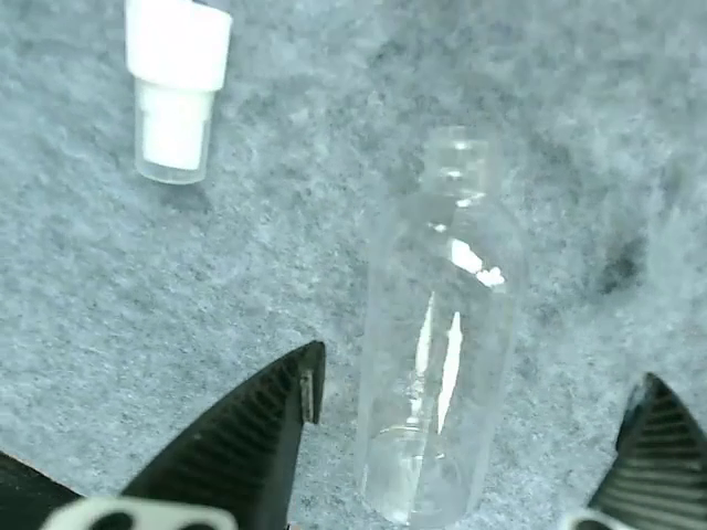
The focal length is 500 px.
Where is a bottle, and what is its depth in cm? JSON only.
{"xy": [447, 256], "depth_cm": 14.8}
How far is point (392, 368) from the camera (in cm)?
16.9
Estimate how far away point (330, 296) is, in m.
0.158
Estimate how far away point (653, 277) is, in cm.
15.1
